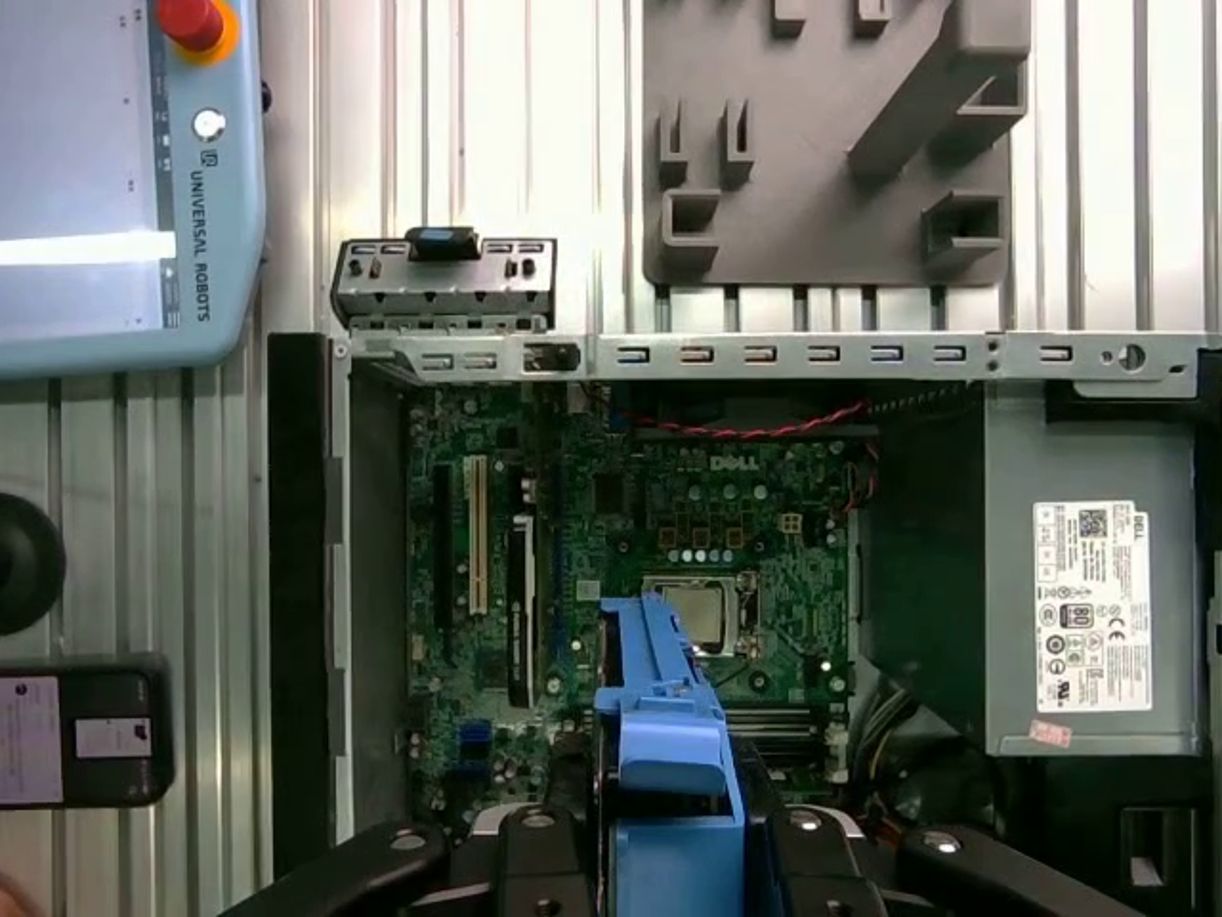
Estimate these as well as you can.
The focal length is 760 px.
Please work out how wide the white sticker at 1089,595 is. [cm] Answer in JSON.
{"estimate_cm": 4.2}
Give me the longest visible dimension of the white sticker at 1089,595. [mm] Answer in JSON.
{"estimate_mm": 77}
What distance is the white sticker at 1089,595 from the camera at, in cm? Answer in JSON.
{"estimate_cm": 27.5}
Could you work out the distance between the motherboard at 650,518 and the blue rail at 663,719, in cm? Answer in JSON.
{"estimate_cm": 28.8}
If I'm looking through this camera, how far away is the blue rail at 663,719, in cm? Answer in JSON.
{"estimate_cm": 12.8}
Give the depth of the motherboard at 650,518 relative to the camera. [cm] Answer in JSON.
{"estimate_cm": 41.6}
